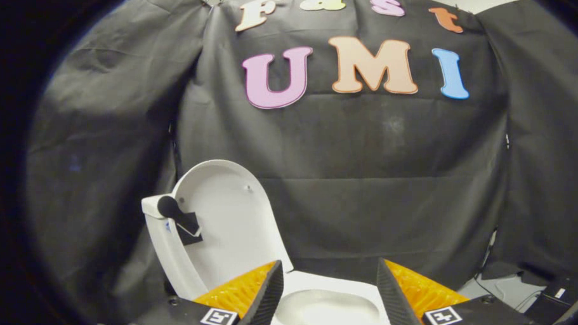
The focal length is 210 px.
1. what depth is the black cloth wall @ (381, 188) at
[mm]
Roughly 717 millimetres
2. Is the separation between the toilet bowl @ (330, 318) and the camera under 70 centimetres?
Yep
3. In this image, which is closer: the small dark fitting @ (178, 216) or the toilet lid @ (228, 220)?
The small dark fitting
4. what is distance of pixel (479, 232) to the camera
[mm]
Roughly 573 millimetres
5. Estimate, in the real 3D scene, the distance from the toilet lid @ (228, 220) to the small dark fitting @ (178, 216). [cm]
Roughly 16.7 centimetres
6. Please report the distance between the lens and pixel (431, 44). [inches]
Roughly 25.1 inches
